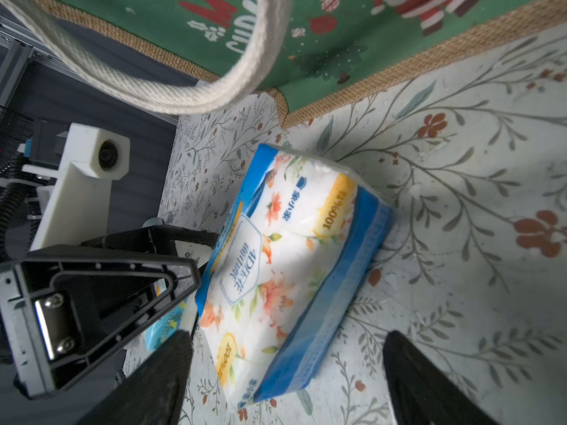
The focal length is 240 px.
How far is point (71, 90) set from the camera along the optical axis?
2.148 ft

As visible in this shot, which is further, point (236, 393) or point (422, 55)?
point (422, 55)

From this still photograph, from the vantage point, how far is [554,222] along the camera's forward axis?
9.5 cm

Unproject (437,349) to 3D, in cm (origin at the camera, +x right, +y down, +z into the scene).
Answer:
(7.6, 6.3, 11.6)

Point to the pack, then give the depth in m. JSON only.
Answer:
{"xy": [284, 258], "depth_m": 0.120}

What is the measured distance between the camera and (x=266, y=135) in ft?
0.971

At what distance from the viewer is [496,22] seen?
12.1 centimetres

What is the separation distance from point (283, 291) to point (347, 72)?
0.551 feet

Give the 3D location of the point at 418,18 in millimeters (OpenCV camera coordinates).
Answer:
(81, -108, 139)

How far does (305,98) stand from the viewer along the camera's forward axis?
0.233m

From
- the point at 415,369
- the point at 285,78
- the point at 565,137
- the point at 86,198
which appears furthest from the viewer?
the point at 285,78

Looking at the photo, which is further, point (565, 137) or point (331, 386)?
point (331, 386)

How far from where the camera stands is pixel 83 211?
0.540 ft

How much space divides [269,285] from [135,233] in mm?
131

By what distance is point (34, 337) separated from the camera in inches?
4.22

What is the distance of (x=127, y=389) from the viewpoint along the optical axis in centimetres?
6.7

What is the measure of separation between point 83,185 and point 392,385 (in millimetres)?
204

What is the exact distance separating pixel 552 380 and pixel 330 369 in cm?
10.7
